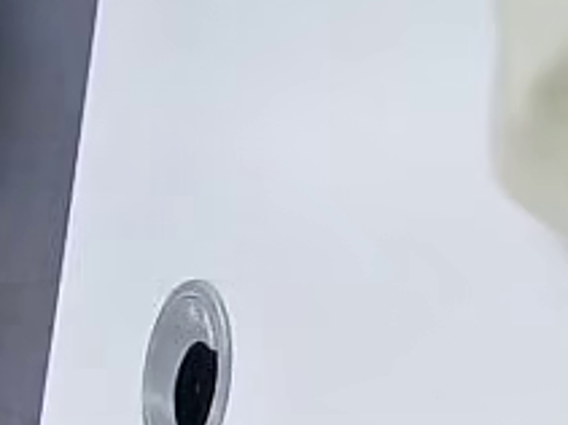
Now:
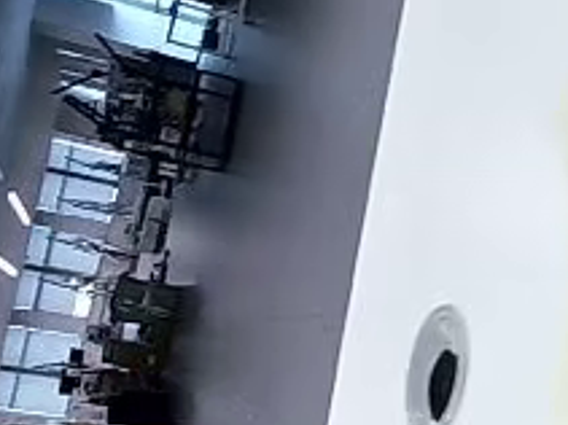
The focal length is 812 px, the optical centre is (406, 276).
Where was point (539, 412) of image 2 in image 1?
out of view
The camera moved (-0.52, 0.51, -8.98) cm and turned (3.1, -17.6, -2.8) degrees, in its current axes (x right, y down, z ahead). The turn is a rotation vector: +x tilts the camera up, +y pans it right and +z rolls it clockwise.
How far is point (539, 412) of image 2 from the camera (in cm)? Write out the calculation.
Match in image 1: out of view, so can't triangulate
Depth by eye ≈ 33.4 cm
